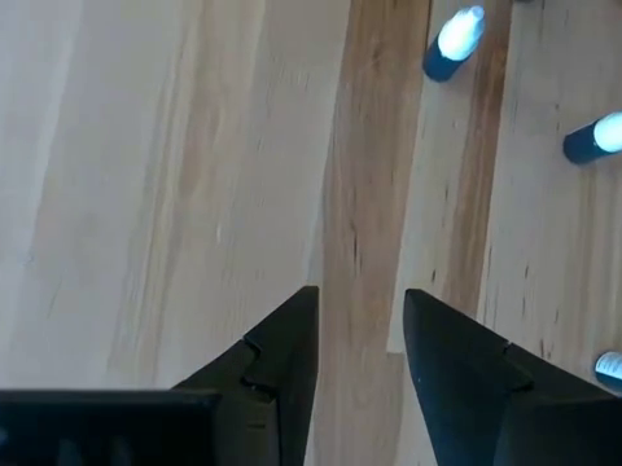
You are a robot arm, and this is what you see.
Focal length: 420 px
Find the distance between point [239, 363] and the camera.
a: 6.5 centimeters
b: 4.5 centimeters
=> a
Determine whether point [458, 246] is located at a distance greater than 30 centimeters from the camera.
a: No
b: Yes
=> a
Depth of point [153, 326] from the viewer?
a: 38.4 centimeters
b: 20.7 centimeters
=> b
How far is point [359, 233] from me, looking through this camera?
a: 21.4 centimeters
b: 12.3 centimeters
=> a
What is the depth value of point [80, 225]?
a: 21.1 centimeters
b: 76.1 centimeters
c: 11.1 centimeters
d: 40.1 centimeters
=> a
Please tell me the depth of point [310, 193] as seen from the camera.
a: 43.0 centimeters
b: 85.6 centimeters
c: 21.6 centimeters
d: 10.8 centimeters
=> c
